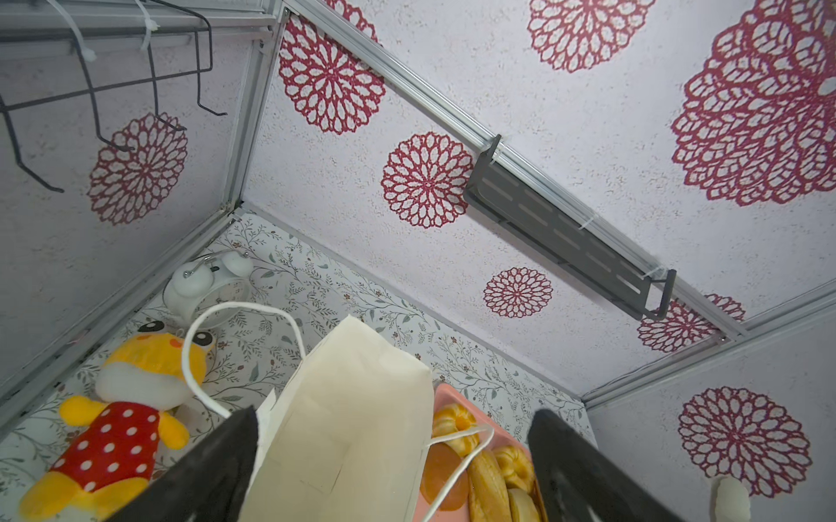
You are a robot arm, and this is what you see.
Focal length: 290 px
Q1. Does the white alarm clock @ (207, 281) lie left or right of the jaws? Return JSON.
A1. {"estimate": "left"}

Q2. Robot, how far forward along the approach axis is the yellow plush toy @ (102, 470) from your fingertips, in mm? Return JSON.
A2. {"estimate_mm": 120}

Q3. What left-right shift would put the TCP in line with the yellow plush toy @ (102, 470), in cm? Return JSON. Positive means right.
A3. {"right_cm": -29.7}

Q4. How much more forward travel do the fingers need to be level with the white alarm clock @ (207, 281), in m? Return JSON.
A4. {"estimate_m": 0.300}

